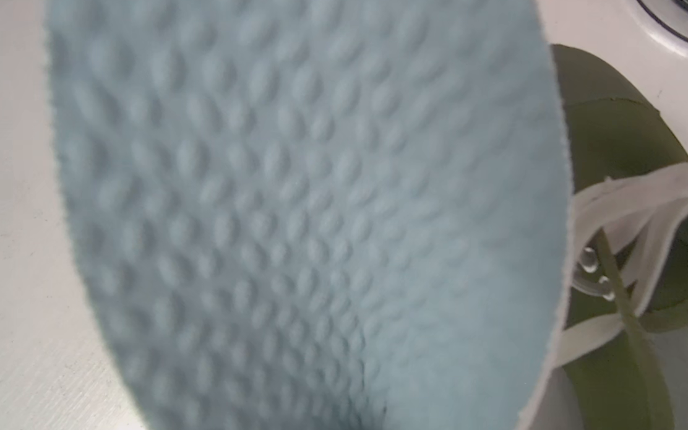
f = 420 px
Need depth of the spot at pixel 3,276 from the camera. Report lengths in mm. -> It's 229 mm away.
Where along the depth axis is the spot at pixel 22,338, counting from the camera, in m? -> It's about 0.22 m away.
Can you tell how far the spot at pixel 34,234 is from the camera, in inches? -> Around 9 in.
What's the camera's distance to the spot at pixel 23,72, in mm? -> It's roughly 277 mm from the lens.
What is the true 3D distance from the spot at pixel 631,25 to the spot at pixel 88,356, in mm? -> Just about 373 mm.
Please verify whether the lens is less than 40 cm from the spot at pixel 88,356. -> yes
